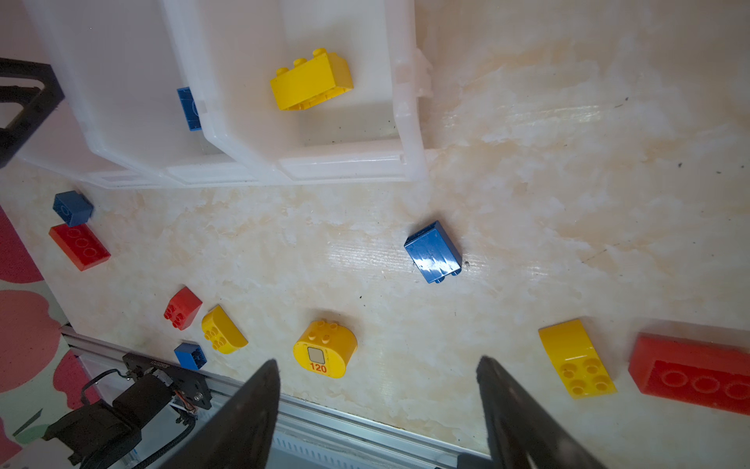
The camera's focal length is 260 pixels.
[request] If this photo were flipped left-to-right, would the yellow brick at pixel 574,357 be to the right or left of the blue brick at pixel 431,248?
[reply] left
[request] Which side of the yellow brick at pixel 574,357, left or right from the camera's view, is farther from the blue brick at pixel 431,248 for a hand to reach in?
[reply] right
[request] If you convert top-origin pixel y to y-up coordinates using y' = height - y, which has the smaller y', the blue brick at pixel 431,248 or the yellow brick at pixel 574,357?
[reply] the yellow brick
